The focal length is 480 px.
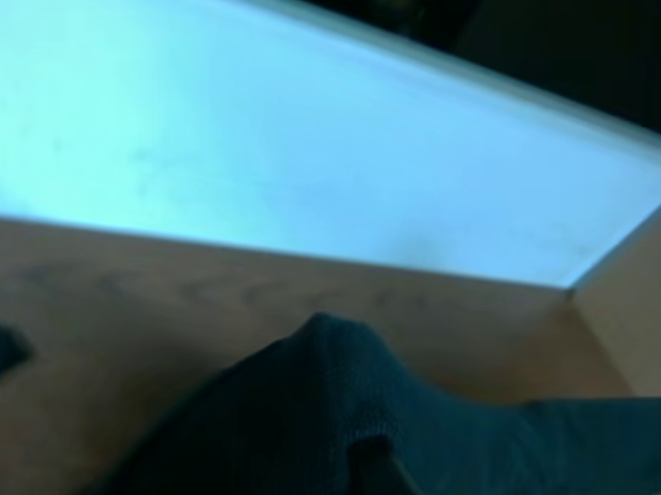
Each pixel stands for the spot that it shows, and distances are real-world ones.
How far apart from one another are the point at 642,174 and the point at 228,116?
764 millimetres

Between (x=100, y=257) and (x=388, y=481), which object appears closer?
(x=388, y=481)

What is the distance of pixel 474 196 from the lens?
0.827 metres

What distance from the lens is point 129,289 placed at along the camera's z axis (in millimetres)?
645

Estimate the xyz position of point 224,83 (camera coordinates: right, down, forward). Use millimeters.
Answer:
(-131, -201, 581)

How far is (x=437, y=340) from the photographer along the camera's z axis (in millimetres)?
830

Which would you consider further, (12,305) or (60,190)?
(60,190)

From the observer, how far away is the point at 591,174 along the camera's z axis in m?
0.858

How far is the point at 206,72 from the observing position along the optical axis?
1.855ft

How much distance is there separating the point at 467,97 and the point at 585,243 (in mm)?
523

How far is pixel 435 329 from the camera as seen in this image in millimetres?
848

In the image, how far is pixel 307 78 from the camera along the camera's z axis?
59.9 cm

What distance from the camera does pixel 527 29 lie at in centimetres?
71.9

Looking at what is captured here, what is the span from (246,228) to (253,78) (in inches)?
10.00

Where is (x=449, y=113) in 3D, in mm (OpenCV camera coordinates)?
(171, -194, 689)

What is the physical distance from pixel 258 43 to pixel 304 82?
0.078m

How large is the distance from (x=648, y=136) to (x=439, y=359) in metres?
0.543

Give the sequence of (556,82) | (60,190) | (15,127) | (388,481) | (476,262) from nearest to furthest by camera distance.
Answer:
(388,481) < (15,127) < (60,190) < (556,82) < (476,262)

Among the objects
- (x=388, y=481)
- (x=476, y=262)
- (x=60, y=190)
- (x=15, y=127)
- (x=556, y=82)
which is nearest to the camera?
(x=388, y=481)

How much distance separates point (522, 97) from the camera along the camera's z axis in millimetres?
709

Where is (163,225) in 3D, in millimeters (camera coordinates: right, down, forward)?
(-256, -34, 719)

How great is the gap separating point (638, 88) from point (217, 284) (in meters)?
0.795
